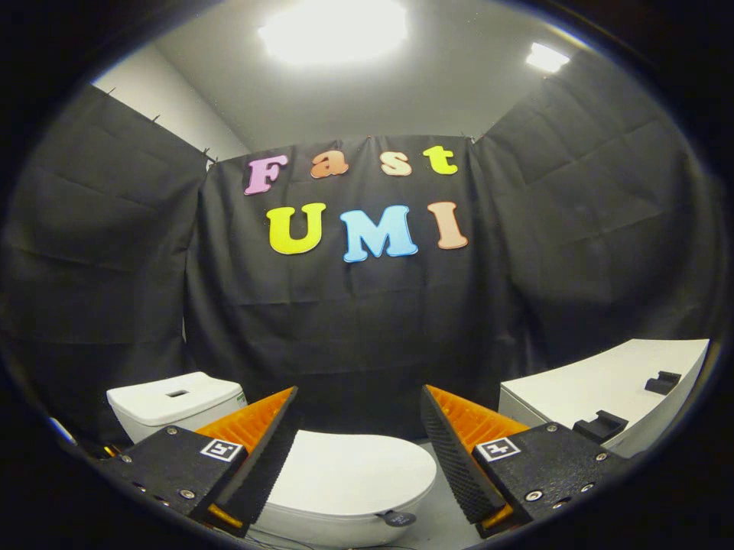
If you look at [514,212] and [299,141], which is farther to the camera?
[299,141]

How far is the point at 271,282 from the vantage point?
114.1cm

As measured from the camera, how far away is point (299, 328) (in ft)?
3.625

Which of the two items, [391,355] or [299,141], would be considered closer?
[391,355]

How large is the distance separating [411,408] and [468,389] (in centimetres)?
31.1

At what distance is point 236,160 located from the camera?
4.226ft

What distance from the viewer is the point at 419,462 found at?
0.358 meters

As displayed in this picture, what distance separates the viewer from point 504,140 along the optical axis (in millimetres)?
1138

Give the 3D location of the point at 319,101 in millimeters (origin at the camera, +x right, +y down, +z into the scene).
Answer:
(-437, -1880, 1768)

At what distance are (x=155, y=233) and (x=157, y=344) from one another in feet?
2.099

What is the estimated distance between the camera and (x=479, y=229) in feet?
4.037

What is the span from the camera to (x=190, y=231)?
116.7 centimetres

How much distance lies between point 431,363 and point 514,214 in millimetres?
967

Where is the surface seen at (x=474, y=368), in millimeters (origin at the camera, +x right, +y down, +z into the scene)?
(546, 537, 1103)

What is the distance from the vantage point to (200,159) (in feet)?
3.967

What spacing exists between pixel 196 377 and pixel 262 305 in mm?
590

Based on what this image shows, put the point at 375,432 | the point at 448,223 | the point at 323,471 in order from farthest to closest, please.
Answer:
the point at 448,223
the point at 375,432
the point at 323,471
